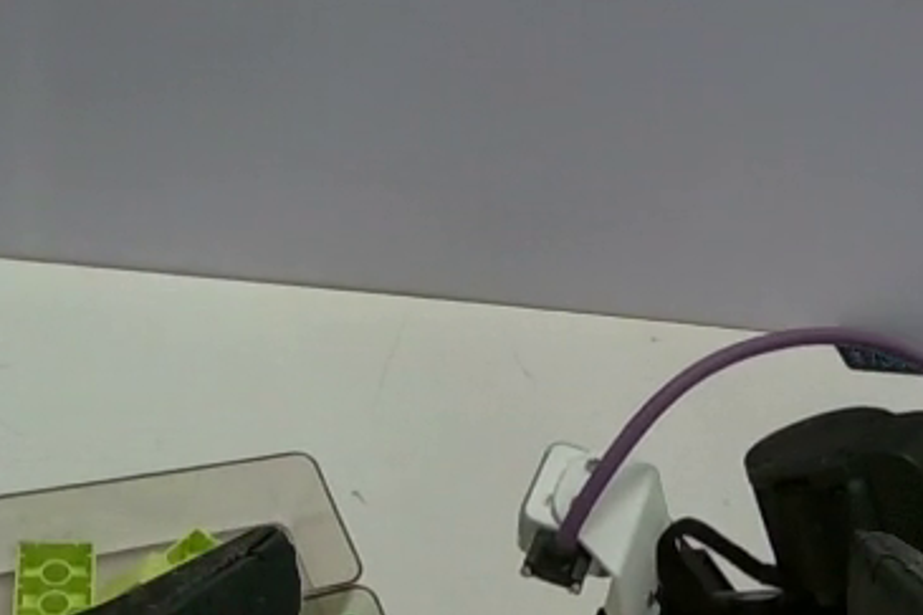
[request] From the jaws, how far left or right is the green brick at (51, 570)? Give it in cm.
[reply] 24.4 to the left
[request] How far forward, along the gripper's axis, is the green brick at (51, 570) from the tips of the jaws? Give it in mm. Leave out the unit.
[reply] 153
